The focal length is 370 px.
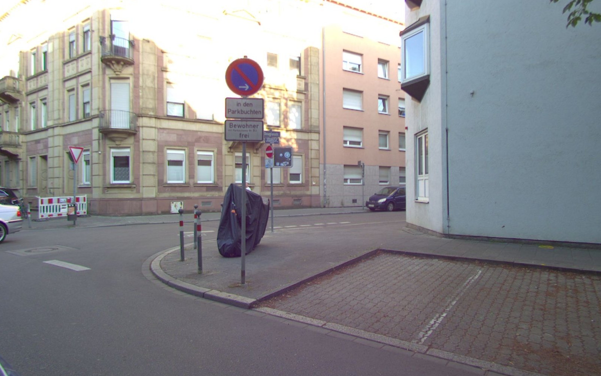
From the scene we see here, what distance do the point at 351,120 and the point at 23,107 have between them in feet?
74.2

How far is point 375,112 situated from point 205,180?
14.3 meters

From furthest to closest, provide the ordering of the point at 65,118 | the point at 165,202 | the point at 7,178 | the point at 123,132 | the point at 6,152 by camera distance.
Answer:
1. the point at 7,178
2. the point at 6,152
3. the point at 65,118
4. the point at 165,202
5. the point at 123,132

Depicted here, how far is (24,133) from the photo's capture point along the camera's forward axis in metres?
25.1

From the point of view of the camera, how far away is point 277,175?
24221mm

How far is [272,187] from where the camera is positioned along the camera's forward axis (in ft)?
78.1

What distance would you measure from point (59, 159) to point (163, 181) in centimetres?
729

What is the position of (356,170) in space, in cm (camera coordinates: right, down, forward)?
(419, -124, 2781)

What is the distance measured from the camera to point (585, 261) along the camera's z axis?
677 centimetres

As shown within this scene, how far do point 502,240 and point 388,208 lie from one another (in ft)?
49.4

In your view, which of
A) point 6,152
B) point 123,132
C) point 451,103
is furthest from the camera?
point 6,152

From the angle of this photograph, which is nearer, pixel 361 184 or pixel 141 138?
pixel 141 138

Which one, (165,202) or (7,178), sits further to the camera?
(7,178)

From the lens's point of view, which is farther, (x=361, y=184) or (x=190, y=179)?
(x=361, y=184)

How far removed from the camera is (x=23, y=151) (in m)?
25.0

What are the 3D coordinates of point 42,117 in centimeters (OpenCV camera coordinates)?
(-1664, -441, 2394)

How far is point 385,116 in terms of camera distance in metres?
29.2

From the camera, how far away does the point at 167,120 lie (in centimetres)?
2024

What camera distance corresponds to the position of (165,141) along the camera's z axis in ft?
66.2

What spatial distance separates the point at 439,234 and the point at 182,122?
15.5 metres

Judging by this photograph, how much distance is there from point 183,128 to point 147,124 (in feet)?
6.33

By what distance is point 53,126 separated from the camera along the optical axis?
2235 centimetres

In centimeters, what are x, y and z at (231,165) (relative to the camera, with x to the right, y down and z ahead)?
(-410, -129, 2207)
